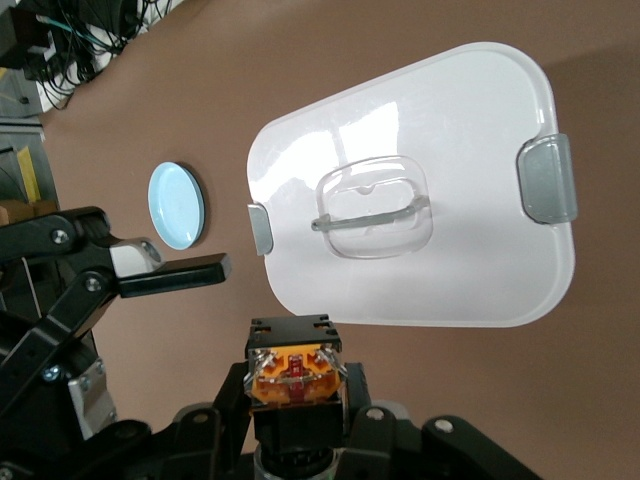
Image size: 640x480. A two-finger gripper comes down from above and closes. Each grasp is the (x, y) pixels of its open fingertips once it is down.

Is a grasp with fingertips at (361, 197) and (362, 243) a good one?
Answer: Yes

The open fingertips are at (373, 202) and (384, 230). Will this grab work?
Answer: Yes

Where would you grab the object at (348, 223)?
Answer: [[370, 202], [376, 235]]

